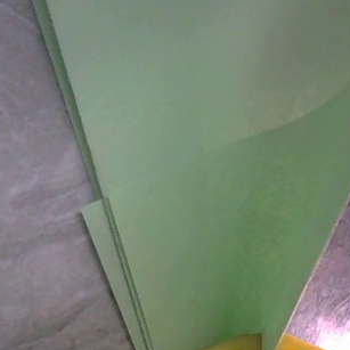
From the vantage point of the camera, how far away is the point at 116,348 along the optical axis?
79 mm

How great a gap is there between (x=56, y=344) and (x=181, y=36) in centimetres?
6.1

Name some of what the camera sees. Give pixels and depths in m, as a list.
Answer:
- paper sheet (246,122): 0.099 m

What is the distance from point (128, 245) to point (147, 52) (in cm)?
3.6

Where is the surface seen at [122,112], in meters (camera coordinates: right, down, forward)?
(-0.009, -0.011, 0.082)

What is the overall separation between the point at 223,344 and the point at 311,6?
80 mm

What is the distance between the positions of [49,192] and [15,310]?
18mm

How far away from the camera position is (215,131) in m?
0.10

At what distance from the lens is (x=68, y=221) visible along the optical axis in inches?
2.92

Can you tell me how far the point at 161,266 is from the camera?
0.279 ft

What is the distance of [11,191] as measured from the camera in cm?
6.9

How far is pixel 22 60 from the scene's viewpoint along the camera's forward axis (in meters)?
0.07

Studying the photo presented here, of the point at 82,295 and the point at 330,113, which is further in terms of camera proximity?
the point at 330,113

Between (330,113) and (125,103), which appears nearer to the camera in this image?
(125,103)

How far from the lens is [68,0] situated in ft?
0.25

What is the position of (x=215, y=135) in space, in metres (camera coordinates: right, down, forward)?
(0.009, -0.008, 0.095)

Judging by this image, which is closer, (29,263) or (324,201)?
(29,263)

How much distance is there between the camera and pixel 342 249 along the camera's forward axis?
131 mm
